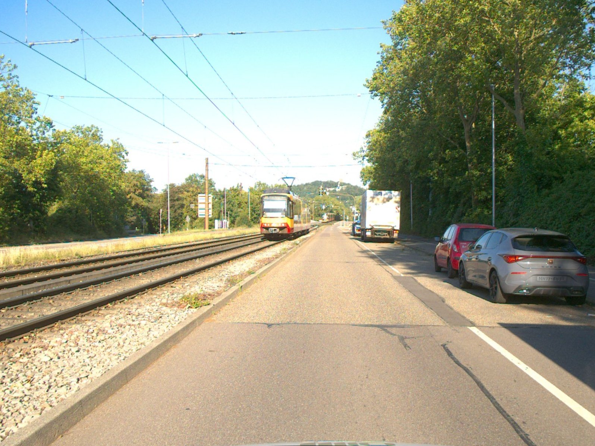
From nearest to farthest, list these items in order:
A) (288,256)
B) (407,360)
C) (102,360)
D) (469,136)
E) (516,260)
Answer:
(102,360)
(407,360)
(516,260)
(288,256)
(469,136)

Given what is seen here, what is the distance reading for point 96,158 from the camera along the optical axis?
2764 inches

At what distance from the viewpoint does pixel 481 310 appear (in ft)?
35.2

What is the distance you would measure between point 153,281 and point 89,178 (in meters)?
62.1

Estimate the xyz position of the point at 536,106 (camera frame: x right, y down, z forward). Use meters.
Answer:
(13.17, -6.13, 32.66)

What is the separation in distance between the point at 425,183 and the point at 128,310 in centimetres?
4687

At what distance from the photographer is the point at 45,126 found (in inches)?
2336

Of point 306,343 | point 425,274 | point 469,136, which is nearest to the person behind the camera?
point 306,343

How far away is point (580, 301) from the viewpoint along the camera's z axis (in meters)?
11.5

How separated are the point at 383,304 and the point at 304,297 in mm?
1728

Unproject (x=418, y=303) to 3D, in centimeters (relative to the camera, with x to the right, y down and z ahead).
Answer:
(231, 146, 1143)

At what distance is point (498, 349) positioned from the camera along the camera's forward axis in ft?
23.7

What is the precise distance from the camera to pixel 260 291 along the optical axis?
1290cm

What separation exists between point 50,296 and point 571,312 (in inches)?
375

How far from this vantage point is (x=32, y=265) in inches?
767

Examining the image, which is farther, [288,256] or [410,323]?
[288,256]

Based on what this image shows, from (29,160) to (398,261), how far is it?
3604 cm

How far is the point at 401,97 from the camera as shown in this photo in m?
46.8

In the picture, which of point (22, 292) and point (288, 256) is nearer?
point (22, 292)

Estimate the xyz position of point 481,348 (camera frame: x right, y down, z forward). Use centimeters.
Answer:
(227, 148, 737)

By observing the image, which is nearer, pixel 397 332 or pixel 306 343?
pixel 306 343

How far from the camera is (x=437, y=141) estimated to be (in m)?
41.3

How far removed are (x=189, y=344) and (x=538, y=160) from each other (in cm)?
2609
